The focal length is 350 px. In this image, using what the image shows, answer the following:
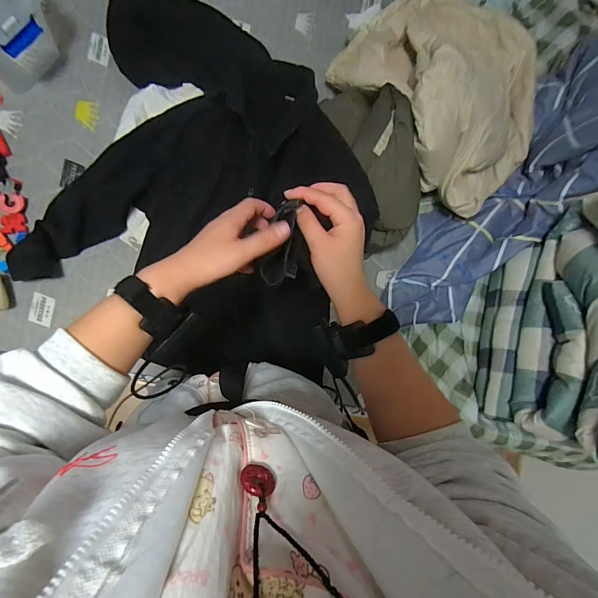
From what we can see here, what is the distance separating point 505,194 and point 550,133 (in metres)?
0.138

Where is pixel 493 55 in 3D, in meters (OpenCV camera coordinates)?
(0.424, -0.535, 0.895)

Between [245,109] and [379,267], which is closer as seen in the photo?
[245,109]

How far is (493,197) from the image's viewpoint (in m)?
0.956

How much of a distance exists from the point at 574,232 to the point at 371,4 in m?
0.745

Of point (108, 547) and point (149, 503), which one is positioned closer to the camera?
point (108, 547)

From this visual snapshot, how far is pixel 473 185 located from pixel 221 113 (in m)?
0.574

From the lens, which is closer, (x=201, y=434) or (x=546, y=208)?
(x=201, y=434)

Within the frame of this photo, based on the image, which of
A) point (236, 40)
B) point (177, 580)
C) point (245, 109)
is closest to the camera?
point (177, 580)

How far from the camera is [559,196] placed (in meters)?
0.858

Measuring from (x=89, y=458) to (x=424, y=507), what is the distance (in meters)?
0.194

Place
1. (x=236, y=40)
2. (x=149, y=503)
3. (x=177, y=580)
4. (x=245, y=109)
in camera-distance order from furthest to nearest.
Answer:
(x=236, y=40) → (x=245, y=109) → (x=149, y=503) → (x=177, y=580)

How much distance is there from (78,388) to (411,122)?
72.1 cm

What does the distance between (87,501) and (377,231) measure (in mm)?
708

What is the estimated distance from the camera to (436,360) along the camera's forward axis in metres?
0.897

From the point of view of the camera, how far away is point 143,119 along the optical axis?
78.3cm

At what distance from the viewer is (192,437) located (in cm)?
20.6

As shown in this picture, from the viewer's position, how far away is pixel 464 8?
0.841m

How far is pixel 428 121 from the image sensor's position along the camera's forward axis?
2.319 ft

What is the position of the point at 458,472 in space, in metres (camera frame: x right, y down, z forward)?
(0.125, 0.141, 0.280)

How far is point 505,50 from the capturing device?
2.947 feet

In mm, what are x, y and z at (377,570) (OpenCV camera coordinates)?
(35, 123, 149)

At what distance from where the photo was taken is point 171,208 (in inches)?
29.64
